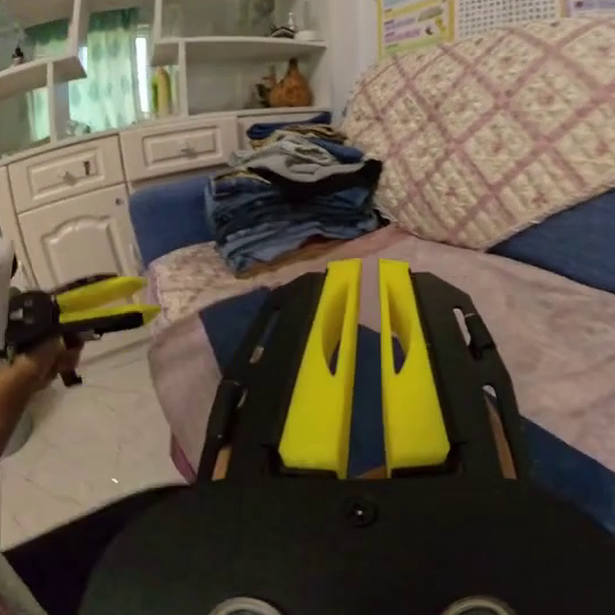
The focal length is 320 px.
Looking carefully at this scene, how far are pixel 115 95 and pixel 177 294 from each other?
2.643m

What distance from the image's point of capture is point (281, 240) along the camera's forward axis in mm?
1304

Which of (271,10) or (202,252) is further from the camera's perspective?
(271,10)

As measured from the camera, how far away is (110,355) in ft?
7.532

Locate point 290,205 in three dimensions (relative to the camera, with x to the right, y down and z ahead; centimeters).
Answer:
(-7.6, -40.5, 126.2)

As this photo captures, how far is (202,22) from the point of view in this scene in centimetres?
276.1

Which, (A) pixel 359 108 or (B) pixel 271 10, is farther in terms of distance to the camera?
(B) pixel 271 10

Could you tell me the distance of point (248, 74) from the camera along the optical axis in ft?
9.401

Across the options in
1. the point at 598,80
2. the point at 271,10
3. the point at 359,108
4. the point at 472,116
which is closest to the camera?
the point at 598,80

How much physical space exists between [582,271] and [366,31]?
97.41 inches

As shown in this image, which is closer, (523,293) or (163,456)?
(523,293)

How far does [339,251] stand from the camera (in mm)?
1225

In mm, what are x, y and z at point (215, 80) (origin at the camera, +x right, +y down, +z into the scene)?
(-1055, -2202, 2721)

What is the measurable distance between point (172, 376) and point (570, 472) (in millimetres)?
872

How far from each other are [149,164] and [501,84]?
2014 mm

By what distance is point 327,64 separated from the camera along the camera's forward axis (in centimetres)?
212.5

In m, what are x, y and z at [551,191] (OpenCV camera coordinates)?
(0.724, -0.343, 0.731)

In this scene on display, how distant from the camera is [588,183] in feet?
2.074

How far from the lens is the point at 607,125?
1.790 ft

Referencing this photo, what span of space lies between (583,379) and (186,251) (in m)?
1.659

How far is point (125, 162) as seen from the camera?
5.883 feet

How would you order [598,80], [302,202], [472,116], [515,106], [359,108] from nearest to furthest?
[598,80] < [515,106] < [472,116] < [302,202] < [359,108]

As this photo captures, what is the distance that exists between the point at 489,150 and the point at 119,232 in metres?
2.221
